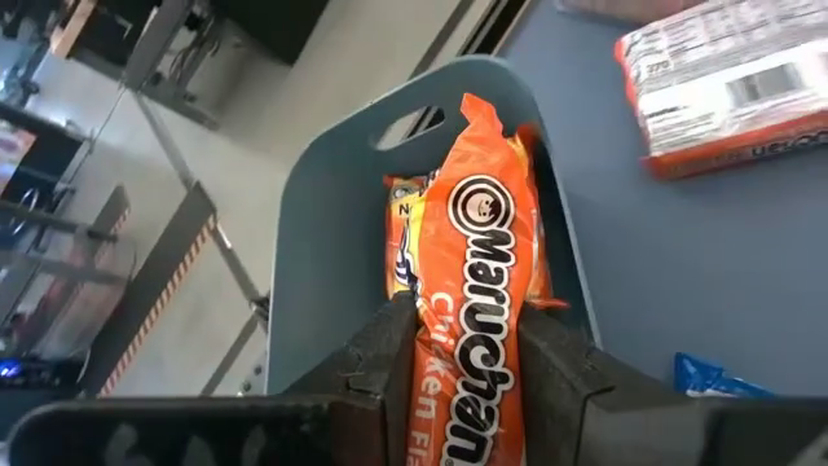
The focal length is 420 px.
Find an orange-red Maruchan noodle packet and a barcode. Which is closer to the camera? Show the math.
Orange-red Maruchan noodle packet: at (472, 215), depth ≈ 9.5 cm
Barcode: at (774, 82), depth ≈ 22.2 cm
Comparison: 9.5 < 22.2
Closer: orange-red Maruchan noodle packet
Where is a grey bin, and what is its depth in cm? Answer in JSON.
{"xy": [329, 273], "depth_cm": 30.5}
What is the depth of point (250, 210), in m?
2.092
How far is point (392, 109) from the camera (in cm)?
27.7
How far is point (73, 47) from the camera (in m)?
2.056
